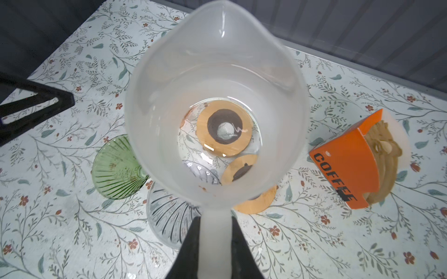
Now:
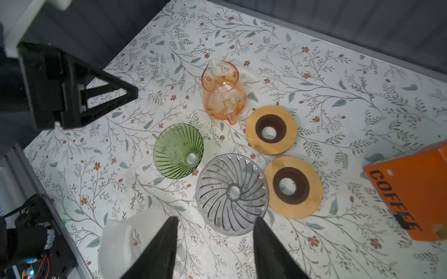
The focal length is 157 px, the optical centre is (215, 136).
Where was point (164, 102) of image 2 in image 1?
[109, 112]
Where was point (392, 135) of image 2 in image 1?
[327, 120]
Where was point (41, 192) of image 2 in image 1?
out of view
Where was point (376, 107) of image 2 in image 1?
[313, 97]
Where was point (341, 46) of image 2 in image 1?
[280, 43]
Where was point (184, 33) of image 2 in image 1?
[127, 35]
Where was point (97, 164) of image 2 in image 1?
[24, 198]
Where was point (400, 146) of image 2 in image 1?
[334, 128]
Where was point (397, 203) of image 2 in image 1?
[337, 180]
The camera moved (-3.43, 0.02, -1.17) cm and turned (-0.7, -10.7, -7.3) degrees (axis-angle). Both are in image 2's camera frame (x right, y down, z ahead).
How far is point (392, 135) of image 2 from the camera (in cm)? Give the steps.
In image 1: (327, 120)
Lens distortion: small
Corrected for the turn = (327, 120) rotated by (0.7, 10.7, 7.3) degrees = (380, 134)
Shift in x = 380 - 392 = -12 px
Pixels from centre = 380 - 215 = 165 px
Depth = (focal length × move right - pixels from centre × move ahead) / shift = (157 × (-3.43) - 165 × (-1.17)) / (-12) = (-538.51 - (-193.05)) / (-12) = -345.46 / (-12) = 28.8 cm
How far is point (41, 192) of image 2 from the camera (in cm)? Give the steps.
In image 1: out of view, so can't triangulate
Depth by eye ≈ 39.8 cm
